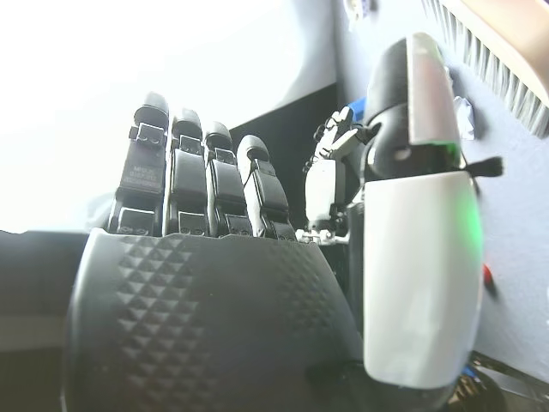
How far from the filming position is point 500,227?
0.951 ft

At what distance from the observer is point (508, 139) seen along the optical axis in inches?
8.95

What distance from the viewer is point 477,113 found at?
248 millimetres

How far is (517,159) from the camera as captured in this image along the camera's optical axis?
22.7 centimetres

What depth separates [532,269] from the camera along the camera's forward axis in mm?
270

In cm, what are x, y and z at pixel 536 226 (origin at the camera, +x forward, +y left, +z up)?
(23.8, -24.0, -0.4)

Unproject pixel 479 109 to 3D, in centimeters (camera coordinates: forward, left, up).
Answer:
(24.3, -18.8, 10.3)

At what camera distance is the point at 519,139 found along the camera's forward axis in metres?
0.216

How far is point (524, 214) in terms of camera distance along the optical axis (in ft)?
0.811

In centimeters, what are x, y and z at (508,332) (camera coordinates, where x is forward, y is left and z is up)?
(37.0, -33.1, -15.9)

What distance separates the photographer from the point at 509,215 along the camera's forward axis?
10.52 inches

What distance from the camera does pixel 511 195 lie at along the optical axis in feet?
0.832
